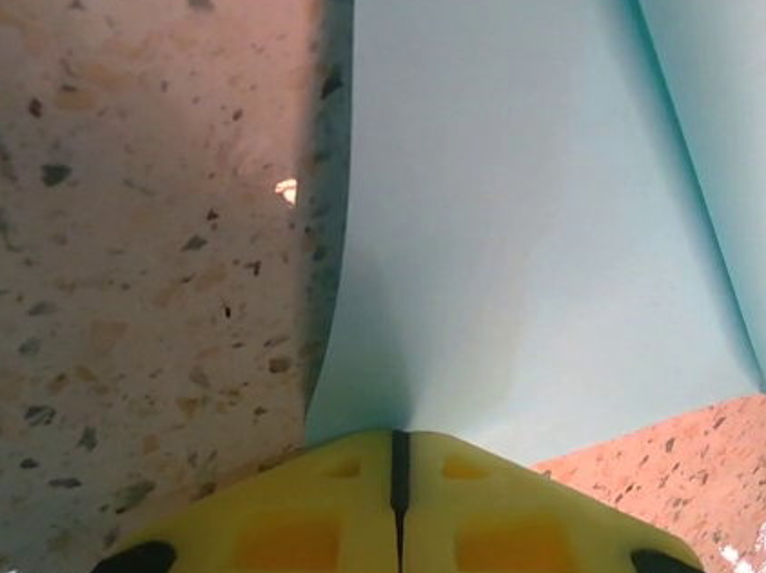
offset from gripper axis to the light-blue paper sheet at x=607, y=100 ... 2 cm to the right, then 5 cm up
